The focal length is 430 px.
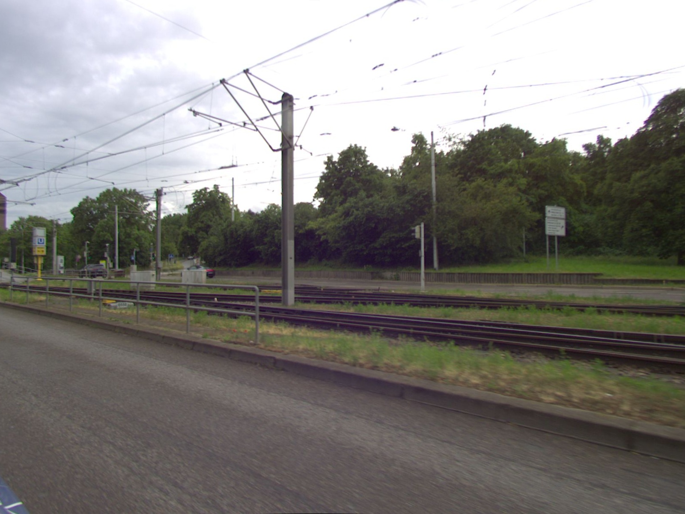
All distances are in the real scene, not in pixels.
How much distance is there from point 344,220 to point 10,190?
80.9 ft

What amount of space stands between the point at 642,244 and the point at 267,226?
1178 inches

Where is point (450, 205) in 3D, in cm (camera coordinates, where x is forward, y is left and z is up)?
(3167, -781, 366)

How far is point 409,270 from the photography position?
33.3 meters

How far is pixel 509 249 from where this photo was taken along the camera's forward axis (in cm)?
3348

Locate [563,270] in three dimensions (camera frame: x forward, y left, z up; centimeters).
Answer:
(2631, -1315, -81)

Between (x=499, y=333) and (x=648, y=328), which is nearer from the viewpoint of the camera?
(x=499, y=333)

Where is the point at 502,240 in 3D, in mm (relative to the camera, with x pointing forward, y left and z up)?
(32296, -11777, 1175)

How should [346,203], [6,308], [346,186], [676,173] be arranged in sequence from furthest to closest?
[346,186] → [346,203] → [676,173] → [6,308]

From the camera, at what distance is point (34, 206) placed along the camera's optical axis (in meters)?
29.7

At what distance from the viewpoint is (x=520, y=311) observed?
530 inches

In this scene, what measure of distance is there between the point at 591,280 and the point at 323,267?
69.2 ft

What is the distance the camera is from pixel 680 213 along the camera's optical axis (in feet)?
90.3

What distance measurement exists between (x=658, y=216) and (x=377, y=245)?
18166 mm

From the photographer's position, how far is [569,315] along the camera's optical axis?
11.9m

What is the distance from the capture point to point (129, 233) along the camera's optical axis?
75607 mm

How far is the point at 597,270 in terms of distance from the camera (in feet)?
84.9

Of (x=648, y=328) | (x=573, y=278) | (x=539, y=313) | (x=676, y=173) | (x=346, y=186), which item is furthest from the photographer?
(x=346, y=186)

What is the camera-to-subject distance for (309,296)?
2068 cm

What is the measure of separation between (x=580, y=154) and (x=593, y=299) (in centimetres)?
4918

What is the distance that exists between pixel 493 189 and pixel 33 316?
30.2 meters

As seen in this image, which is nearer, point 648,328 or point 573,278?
point 648,328
